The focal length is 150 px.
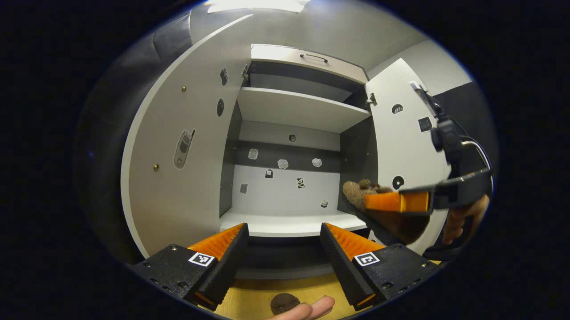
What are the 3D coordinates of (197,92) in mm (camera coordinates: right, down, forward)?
(-107, -98, 131)

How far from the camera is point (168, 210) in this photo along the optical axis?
99 millimetres

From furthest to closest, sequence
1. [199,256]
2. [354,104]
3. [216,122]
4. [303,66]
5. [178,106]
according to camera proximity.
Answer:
1. [354,104]
2. [303,66]
3. [216,122]
4. [178,106]
5. [199,256]

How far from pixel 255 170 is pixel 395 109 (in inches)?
22.48

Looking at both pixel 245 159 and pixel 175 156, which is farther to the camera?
pixel 245 159

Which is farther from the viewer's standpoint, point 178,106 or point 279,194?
point 279,194

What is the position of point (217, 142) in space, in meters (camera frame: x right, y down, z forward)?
(-0.129, -0.046, 0.251)

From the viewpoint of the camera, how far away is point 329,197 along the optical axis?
2.030ft

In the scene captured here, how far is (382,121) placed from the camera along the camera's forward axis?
0.36 meters

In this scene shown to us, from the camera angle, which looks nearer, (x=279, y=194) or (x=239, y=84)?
(x=239, y=84)

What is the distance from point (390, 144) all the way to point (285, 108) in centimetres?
37.7

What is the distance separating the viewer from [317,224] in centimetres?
39.0

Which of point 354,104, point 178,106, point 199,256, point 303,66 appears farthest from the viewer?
point 354,104

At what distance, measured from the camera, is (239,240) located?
112mm

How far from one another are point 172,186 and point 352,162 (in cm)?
58.2

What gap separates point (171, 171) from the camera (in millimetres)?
109

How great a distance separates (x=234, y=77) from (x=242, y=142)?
344 millimetres

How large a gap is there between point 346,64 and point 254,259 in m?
0.93

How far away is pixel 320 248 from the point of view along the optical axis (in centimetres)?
48.7

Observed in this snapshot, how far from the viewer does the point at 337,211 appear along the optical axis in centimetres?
57.4

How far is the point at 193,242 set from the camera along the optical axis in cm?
13.9

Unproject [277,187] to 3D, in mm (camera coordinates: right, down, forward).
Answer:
(-28, 118, 584)

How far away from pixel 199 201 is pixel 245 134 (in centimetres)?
45.0
